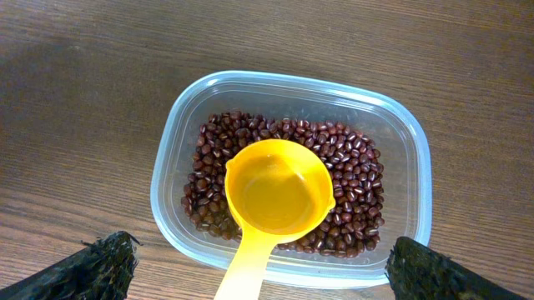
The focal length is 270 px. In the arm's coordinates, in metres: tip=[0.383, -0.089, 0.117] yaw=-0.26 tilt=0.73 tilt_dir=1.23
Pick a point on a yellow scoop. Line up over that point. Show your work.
Yellow scoop: at (277, 182)
Spot straight below the gripper: (258, 243)
Offset right in the image ~ 0.013 m
Offset up in the image ~ 0.037 m
Image right, in the arm's axes = (cos(yaw), sin(yaw)) = (cos(-0.26), sin(-0.26)) = (0.966, -0.257)
Image up, in the arm's axes = (-sin(yaw), cos(yaw)) = (0.257, 0.966)
Move = offset right * image right + offset up * image up = 0.013 * (0.966, -0.257) + 0.037 * (0.257, 0.966) = (0.022, 0.032) m
Goal = tip + move = (0.383, -0.089) + (0.022, 0.032) = (0.405, -0.057) m
Distance to move = sqrt(0.022**2 + 0.032**2) = 0.039 m
Lined up already (within 0.02 m)? 0.039 >= 0.02, so no
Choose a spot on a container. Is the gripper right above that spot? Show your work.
Container: at (279, 96)
Spot straight below the gripper: (258, 243)
Offset right in the image ~ 0.013 m
Offset up in the image ~ 0.091 m
Image right, in the arm's axes = (cos(yaw), sin(yaw)) = (cos(-0.26), sin(-0.26)) = (0.966, -0.257)
Image up, in the arm's axes = (-sin(yaw), cos(yaw)) = (0.257, 0.966)
Move = offset right * image right + offset up * image up = 0.013 * (0.966, -0.257) + 0.091 * (0.257, 0.966) = (0.036, 0.085) m
Goal = tip + move = (0.383, -0.089) + (0.036, 0.085) = (0.419, -0.004) m
Distance to move = sqrt(0.036**2 + 0.085**2) = 0.092 m
Lined up (within 0.02 m)? 0.092 >= 0.02, so no
